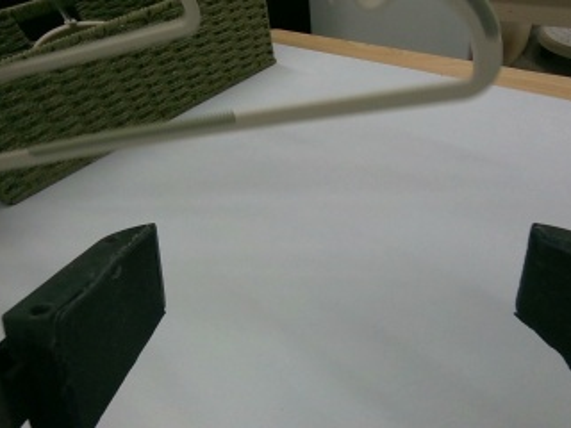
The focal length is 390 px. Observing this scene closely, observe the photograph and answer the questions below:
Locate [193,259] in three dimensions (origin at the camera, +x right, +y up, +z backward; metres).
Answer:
(-0.069, -0.034, -0.298)

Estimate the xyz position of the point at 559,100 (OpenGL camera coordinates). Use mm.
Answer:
(271, 112, -367)

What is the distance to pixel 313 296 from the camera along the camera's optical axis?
0.254 metres

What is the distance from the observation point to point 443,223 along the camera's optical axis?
0.919 ft

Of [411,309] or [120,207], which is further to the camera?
[120,207]

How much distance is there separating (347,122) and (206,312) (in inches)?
9.81

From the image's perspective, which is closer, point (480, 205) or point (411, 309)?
point (411, 309)

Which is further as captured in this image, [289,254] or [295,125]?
[295,125]

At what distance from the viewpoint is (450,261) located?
10.02 inches

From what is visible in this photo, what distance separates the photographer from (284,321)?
24.4 centimetres

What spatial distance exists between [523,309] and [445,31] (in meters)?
1.576

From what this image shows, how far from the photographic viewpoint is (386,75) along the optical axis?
18.45 inches

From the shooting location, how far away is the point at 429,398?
0.195 meters

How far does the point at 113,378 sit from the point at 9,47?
63.7 cm

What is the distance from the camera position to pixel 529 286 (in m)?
0.087

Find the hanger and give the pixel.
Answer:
(329, 109)

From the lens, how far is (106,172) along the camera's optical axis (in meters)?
0.412

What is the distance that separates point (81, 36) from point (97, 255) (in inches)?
15.12
